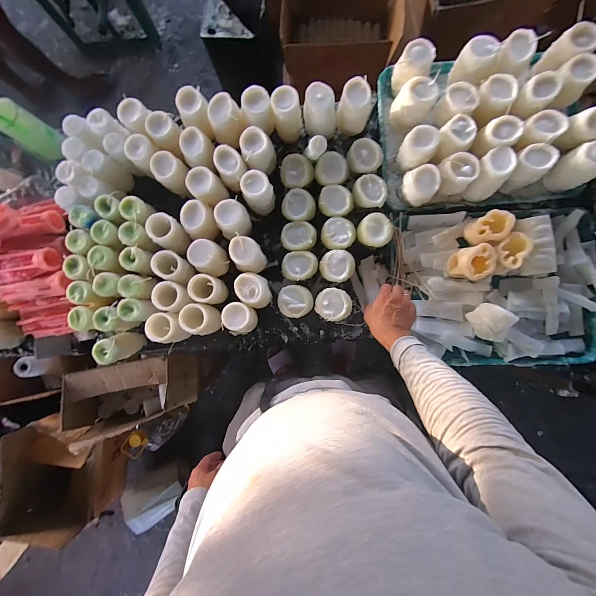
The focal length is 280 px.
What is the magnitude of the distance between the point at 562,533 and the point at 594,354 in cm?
59.4

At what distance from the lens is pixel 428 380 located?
43.9 centimetres

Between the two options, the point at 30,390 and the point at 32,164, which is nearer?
the point at 32,164

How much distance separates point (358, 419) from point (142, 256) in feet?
1.776

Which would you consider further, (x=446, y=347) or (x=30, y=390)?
(x=30, y=390)

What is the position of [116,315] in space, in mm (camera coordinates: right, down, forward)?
(-375, 37, 582)

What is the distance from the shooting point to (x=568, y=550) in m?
0.198

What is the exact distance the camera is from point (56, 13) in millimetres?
1347

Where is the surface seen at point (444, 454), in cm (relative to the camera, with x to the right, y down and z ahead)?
(19.9, 21.2, 38.1)

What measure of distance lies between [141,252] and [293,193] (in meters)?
0.354

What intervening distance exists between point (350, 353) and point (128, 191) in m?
1.027

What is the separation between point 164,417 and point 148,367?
326mm

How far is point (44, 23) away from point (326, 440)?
8.409ft

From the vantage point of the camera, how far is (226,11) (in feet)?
3.592

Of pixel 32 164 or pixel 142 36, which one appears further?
pixel 142 36

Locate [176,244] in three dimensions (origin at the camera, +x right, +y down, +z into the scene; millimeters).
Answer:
(-270, -120, 625)

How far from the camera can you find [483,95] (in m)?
0.565

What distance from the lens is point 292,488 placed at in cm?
25.0

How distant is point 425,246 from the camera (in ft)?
2.077

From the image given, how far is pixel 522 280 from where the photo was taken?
62.6 centimetres

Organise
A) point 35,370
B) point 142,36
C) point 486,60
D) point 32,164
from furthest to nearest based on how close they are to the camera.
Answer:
point 142,36 → point 35,370 → point 32,164 → point 486,60

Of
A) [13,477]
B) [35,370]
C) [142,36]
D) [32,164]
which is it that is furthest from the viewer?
[142,36]

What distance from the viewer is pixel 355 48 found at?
0.919 meters
